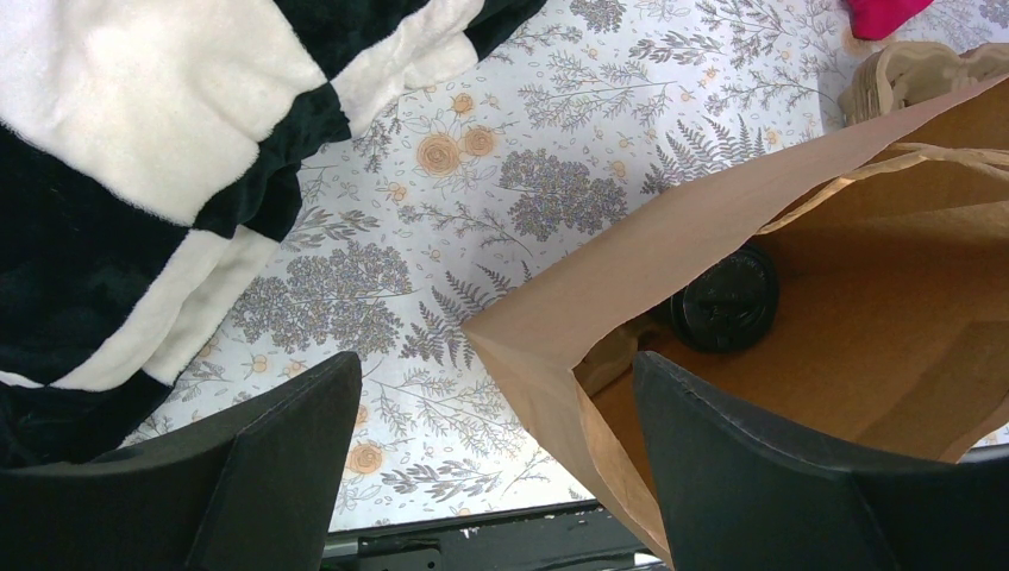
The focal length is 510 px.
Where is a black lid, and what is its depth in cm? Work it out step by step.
Location: (724, 308)
Endpoints: (683, 342), (776, 273)
Apparent size = √((776 − 683)² + (342 − 273)²) = 116 px
Physical size ≈ 8.3 cm
Distance from the camera = focal length × physical size / apparent size = 510 × 8.3 / 116 = 36.5 cm
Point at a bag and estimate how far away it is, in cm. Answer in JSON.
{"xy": [877, 363], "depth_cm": 26.5}
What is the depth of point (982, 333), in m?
0.245
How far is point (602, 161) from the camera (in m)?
0.510
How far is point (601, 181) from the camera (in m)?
0.509
